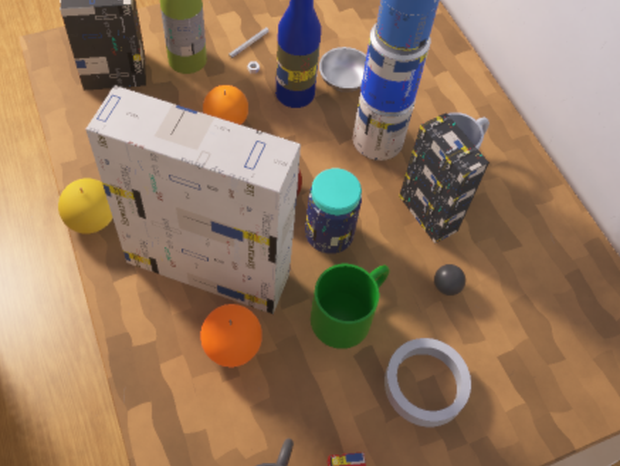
**Question:** How far away does the mug at 345,303 sit from the point where this was shot?
**Answer:** 37.7 inches.

**Question:** How far from the camera would you say the box at 441,176 is?
**Answer:** 36.0 inches.

**Question:** Determine whether the point at 219,107 is located at a distance greater than 100 inches from the camera. True or false?
**Answer:** False.

**Question:** Estimate how far from the lens the point at 94,31 is.
**Answer:** 39.4 inches.

**Question:** does the point at 365,112 sit further than 20 inches away from the lens
True or false?
**Answer:** True.

**Question:** How far back from the lens is the jar at 332,210?
**Answer:** 35.4 inches.

